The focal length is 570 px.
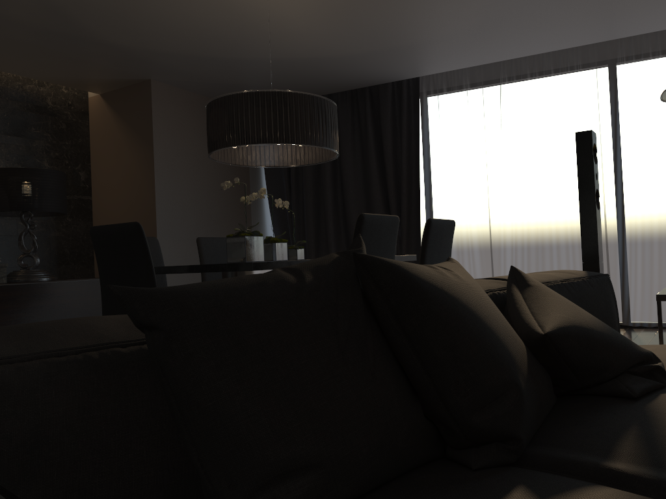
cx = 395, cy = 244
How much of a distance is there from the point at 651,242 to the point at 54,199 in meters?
5.19

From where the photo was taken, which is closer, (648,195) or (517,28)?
(517,28)

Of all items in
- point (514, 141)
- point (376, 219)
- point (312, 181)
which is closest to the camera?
point (376, 219)

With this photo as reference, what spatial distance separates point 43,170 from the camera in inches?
187

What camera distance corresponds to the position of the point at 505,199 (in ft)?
18.5

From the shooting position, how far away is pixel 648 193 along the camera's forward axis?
5.13m

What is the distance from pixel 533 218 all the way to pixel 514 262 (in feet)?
1.54

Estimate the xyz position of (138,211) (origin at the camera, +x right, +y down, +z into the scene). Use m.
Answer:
(-2.43, -0.31, 5.39)

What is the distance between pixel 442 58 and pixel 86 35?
112 inches

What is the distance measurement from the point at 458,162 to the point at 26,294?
4.01 meters

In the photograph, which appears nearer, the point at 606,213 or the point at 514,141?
the point at 606,213

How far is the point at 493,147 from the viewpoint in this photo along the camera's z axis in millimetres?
5747

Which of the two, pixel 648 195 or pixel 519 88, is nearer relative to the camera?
pixel 648 195

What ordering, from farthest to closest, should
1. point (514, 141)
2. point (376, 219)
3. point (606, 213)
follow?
point (514, 141) → point (606, 213) → point (376, 219)

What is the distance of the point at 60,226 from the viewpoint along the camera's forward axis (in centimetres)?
546

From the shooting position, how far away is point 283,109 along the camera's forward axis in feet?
10.5

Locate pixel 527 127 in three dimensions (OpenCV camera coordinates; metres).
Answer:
(1.28, -1.14, 5.57)

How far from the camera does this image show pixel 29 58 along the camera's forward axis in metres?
4.64

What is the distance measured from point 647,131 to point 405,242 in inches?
99.0

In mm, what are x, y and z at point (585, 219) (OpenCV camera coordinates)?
(834, -105, 2515)

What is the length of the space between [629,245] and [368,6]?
123 inches

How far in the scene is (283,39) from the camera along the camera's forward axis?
14.7 feet

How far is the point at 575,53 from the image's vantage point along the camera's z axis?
17.8 feet
